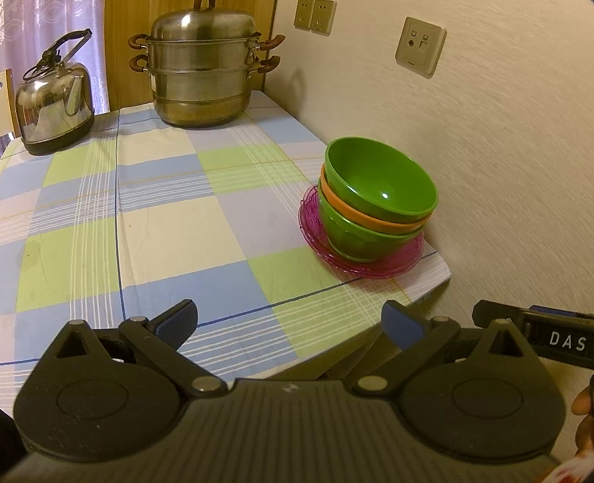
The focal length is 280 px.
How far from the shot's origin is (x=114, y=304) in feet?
0.961

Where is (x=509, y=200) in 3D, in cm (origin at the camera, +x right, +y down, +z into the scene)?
(29.9, -5.5, 31.3)

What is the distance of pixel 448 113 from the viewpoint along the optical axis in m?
0.362

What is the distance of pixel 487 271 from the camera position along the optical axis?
0.369m

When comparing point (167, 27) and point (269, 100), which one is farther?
point (269, 100)

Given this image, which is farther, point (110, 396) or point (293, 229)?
point (293, 229)

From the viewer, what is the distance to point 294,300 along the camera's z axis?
0.345m

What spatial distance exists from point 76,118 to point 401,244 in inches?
28.81

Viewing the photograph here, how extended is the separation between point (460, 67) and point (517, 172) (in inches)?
6.87

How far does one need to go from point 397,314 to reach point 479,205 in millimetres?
346

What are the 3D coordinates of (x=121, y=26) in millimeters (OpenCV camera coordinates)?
(-472, -579, 485)

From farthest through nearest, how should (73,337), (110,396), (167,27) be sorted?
(167,27)
(73,337)
(110,396)

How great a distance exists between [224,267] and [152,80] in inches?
20.26

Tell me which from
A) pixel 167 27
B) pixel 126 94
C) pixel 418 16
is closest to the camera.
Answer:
pixel 418 16

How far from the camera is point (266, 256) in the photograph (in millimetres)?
387

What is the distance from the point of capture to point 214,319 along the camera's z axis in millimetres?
309

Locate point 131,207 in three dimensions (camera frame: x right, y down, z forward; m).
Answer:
(-0.271, -0.054, 0.407)

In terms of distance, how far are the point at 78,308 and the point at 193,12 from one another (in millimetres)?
606

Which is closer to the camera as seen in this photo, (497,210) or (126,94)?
(497,210)

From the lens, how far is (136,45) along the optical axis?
492 mm

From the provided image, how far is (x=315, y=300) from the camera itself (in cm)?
34.9

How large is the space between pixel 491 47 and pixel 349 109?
34.3 cm

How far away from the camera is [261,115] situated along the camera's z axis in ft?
2.329
